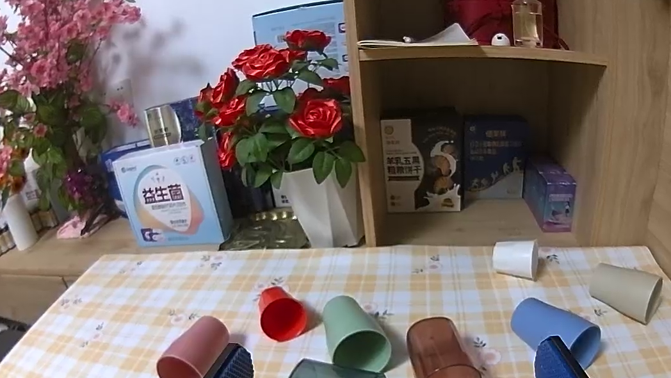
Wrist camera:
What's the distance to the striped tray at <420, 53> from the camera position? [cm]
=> not in frame
Locate a pink cup and estimate the distance from the camera (cm).
=> <193, 353>, 42.2 centimeters
Locate a beige cup and estimate the distance from the camera (cm).
=> <626, 292>, 49.7 centimeters
Give the depth of the white cup at <516, 259> relative to the camera. [cm]
=> ~60.7 centimeters
Determine whether the red cup at <280, 313> is narrower than 3 centimeters.
=> no
